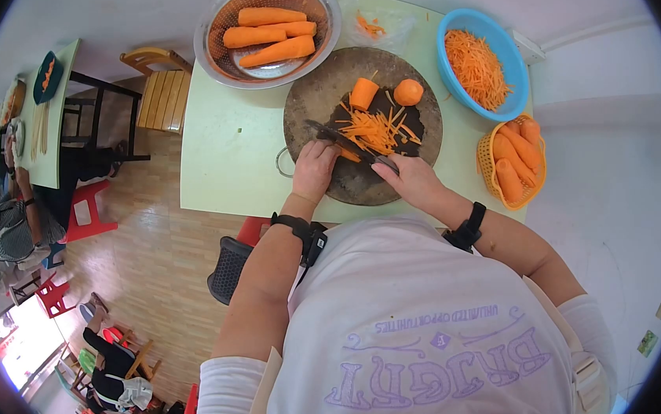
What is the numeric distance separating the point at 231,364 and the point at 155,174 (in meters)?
1.39

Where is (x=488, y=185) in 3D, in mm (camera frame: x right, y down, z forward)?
(415, -49, 532)

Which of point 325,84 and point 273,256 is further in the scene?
point 325,84

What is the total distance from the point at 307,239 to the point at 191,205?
30.1 centimetres

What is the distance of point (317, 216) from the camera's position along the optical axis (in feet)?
1.69

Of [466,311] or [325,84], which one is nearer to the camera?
[466,311]

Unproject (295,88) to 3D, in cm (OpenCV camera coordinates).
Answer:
(-7.1, -23.8, 44.1)

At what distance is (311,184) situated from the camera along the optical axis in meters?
0.42

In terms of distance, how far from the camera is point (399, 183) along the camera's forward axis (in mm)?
375

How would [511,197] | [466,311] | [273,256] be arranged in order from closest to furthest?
1. [466,311]
2. [273,256]
3. [511,197]

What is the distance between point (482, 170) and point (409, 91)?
29.7 cm

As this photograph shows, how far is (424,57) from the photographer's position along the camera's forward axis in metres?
0.46

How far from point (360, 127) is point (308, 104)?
0.12 meters

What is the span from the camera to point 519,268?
0.26m

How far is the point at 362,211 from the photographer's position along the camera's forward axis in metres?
0.53

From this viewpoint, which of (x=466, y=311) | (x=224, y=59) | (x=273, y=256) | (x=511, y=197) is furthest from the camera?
(x=511, y=197)

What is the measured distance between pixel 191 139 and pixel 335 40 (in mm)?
380

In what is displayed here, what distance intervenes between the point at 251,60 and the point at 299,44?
11.0 cm

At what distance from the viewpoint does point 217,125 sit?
47.4 centimetres

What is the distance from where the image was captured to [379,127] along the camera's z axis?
45.4cm

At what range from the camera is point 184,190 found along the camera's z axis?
0.49 meters

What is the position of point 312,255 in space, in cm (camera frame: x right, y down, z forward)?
(-3.2, 8.7, 42.4)

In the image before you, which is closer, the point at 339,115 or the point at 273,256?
the point at 273,256
